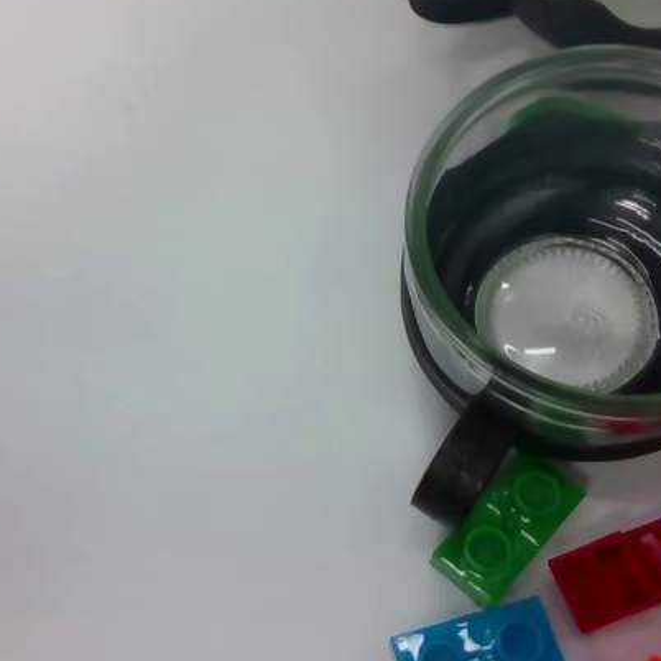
**Question:** Depth to the dark red bar, please. [cm] No need to be exact.
**Answer:** about 20cm

**Question:** What is the length of the green two-stud brick at its widest or tallest, whichever is longer, in cm? No need to be exact.
**Answer:** about 3cm

**Question:** Determine the distance from the green two-stud brick at [526, 503] to the dark red bar at [617, 576]. [cm] No need to be exact.
**Answer:** about 2cm

